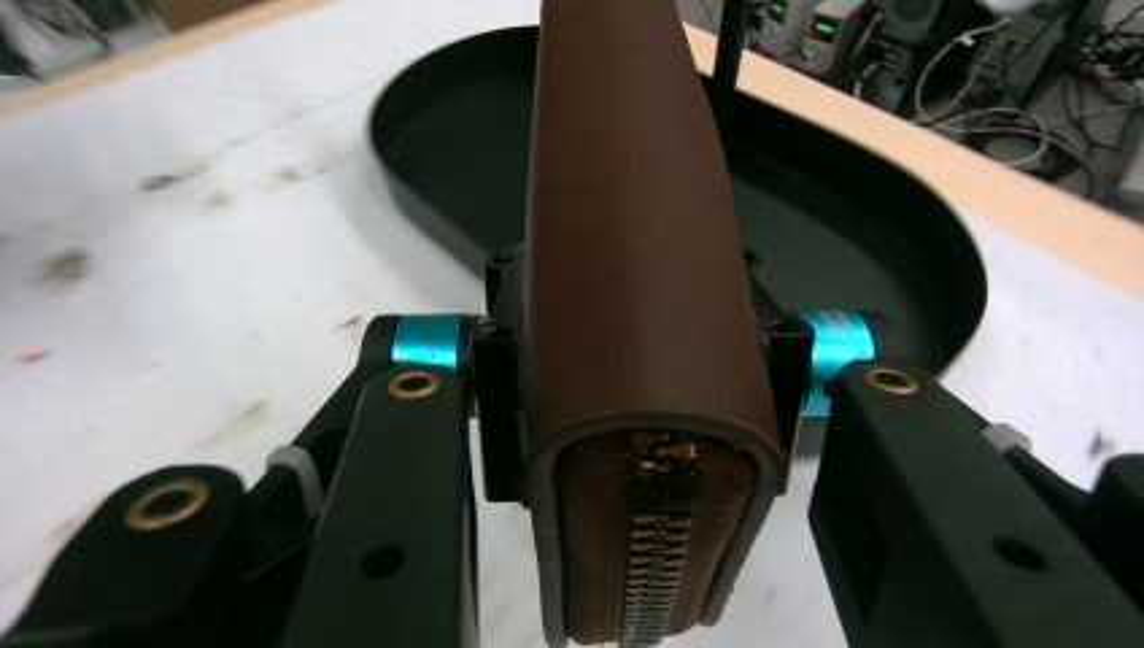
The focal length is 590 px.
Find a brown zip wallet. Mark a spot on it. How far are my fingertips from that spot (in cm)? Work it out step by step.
Where the fingertips would meet: pixel (617, 357), depth ≈ 11.2 cm
Brown zip wallet: pixel (656, 460), depth ≈ 7.0 cm
Ahead = object depth - fingertip depth = 7.0 - 11.2 = -4.2 cm
Right of the fingertips ≈ 0.1 cm
Down from the fingertips ≈ 1.0 cm
Distance = sqrt(ahead^2 + right^2 + down^2) = sqrt((-4.2)^2 + 0.1^2 + 1.0^2) = 4.3 cm
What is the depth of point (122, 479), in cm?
21.1
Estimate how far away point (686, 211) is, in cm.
8.7
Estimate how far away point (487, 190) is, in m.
0.293
